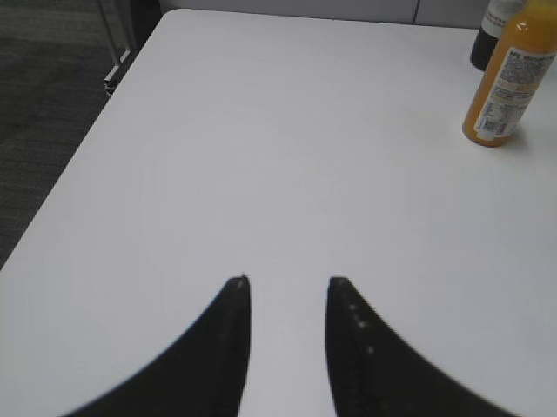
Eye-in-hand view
The gripper, to aim squarely at the bottle at (525, 51), must move in the image up.
The lateral shift required before the jaws line up with the bottle at (525, 51) is 22.0 cm right.
The approach-axis offset between the TCP and the bottle at (525, 51) is 31.7 cm.
